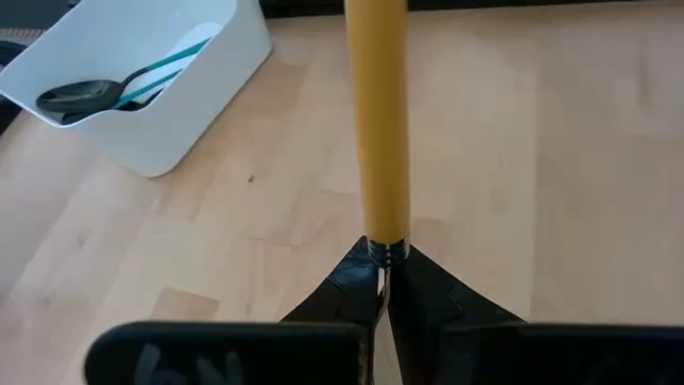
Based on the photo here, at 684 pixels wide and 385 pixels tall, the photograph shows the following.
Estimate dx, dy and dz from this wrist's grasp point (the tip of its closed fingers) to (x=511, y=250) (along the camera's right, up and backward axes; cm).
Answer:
(8.6, -1.3, -8.9)

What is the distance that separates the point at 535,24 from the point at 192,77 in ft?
0.91

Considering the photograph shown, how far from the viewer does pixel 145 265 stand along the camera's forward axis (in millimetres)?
256

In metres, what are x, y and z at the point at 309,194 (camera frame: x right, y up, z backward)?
(-0.026, 0.001, -0.251)

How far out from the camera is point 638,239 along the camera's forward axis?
0.18 m

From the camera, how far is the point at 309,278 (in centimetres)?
22.0

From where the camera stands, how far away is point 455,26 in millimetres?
297

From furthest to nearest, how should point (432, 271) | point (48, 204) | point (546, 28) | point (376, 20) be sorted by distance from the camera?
point (48, 204) > point (546, 28) > point (432, 271) > point (376, 20)

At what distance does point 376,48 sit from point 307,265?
181 millimetres

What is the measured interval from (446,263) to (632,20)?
0.23 metres

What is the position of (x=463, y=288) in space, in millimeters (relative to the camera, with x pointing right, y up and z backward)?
(24, -19, -71)

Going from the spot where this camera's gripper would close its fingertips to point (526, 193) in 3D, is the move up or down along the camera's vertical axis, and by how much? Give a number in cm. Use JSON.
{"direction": "up", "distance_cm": 2.1}

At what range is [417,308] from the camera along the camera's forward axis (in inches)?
2.74

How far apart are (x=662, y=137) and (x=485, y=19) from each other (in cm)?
15.9

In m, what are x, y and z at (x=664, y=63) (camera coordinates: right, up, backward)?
(0.216, 0.089, -0.232)

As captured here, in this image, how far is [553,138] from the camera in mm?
226

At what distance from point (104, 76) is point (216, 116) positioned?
0.12m

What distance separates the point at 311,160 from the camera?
26.5 cm

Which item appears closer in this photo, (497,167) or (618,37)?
(497,167)

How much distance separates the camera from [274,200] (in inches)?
10.07

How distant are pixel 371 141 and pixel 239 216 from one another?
0.673 feet

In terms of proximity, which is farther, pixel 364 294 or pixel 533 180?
pixel 533 180

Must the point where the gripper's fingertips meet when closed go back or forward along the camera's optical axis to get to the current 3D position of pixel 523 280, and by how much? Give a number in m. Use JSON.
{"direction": "forward", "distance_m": 0.080}

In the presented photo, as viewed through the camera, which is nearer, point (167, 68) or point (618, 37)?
point (618, 37)

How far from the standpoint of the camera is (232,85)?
308 millimetres

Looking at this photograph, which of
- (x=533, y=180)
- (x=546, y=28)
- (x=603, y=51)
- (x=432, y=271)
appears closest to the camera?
(x=432, y=271)

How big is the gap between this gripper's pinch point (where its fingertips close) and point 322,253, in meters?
0.12
